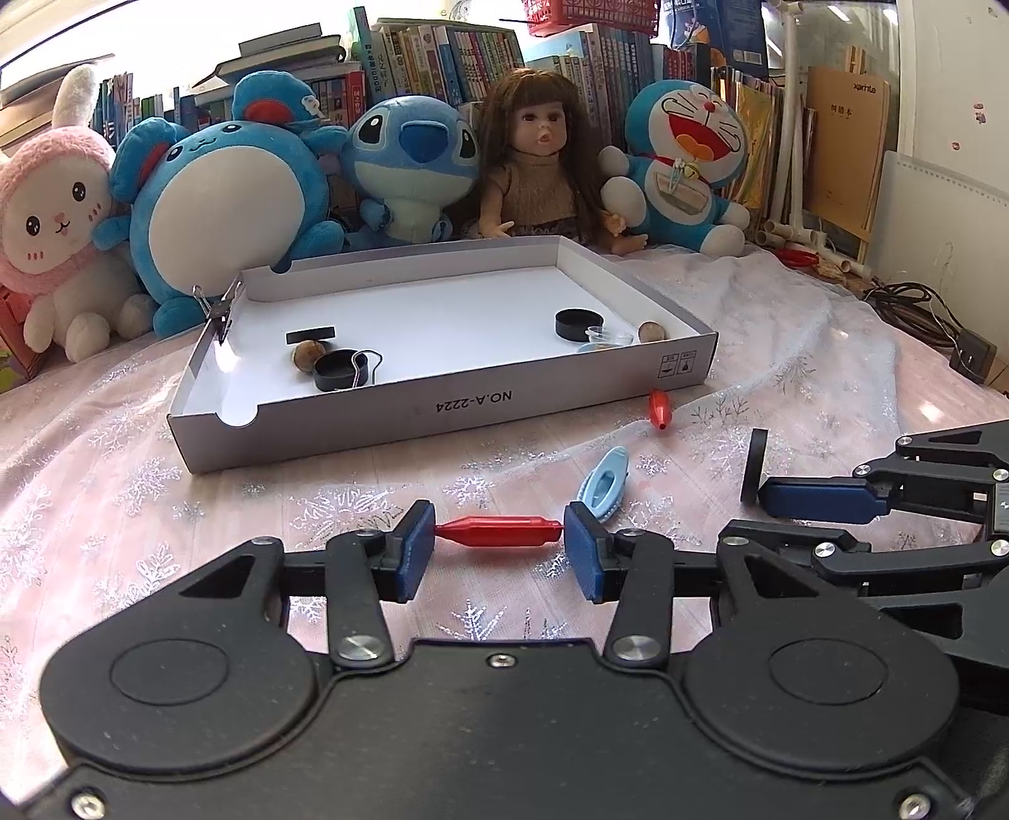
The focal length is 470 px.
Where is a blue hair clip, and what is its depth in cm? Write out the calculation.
Position in the image: (600, 494)
Edges: (594, 469), (623, 494)
Apparent size = √((623 - 594)² + (494 - 469)²) = 38 px
Actual size ≈ 1.6 cm
Distance from the camera = focal length · actual size / apparent size = 470 · 1.6 / 38 = 19.8 cm
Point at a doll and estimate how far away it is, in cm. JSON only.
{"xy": [541, 178], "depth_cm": 47.4}
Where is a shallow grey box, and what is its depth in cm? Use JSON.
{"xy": [471, 348], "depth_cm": 30.1}
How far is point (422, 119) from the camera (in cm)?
38.7
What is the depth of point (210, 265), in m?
0.333
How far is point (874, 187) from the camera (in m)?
0.498
